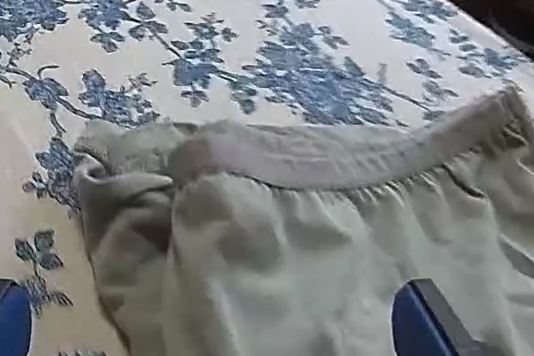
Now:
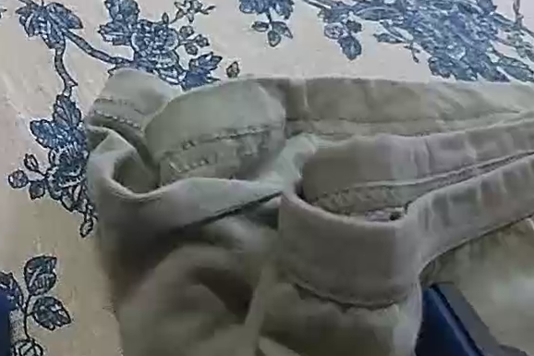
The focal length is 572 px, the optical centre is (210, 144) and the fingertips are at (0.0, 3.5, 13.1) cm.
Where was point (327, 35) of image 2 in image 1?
[232, 99]
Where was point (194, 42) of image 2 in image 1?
[141, 105]
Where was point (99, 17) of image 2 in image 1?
[79, 88]
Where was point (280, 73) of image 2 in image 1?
[192, 120]
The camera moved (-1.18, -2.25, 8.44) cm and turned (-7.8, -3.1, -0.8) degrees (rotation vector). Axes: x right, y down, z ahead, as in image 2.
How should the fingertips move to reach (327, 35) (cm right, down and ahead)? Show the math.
Match in image 1: (232, 99)
Lens distortion: small
With the camera's turn undone = (232, 99) rotated by (7.8, 3.1, 0.8) degrees = (265, 20)
Parallax in x = 265 − 327 = -62 px
Pixels from centre = 265 − 210 = 55 px
Depth = (focal length × move right − pixels from centre × move ahead) ÷ parallax = (572 × (-1.18) − 55 × 8.44) ÷ (-62) = (-674.96 − 464.2) ÷ (-62) = -1139.16 ÷ (-62) = 18.4 cm
Right of the camera ≈ 3.9 cm
Down from the camera ≈ -3.6 cm
From the fingertips = (right, down, depth) − fingertips = (3.9, -3.6, 18.4) − (0.0, 3.5, 13.1) = (3.9, -7.1, 5.3) cm
Between the fingers? no
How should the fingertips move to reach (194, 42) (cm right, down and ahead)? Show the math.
Match in image 1: (141, 105)
Lens distortion: small
With the camera's turn undone = (141, 105) rotated by (7.8, 3.1, 0.8) degrees = (172, 25)
Parallax in x = 172 − 194 = -22 px
Pixels from centre = 172 − 210 = -38 px
Depth = (focal length × move right − pixels from centre × move ahead) ÷ parallax = (572 × (-1.18) − (-38) × 8.44) ÷ (-22) = (-674.96 − (-320.72)) ÷ (-22) = -354.24 ÷ (-22) = 16.1 cm
Right of the camera = (x − centre x) × depth ÷ focal length = (194 − 210) × 16.1 ÷ 572 = -0.5 cm
Down from the camera = (y − centre y) × depth ÷ focal length = (42 − 144) × 16.1 ÷ 572 = -2.9 cm
From the fingertips = (right, down, depth) − fingertips = (-0.5, -2.9, 16.1) − (0.0, 3.5, 13.1) = (-0.5, -6.4, 3.0) cm
Between the fingers? no
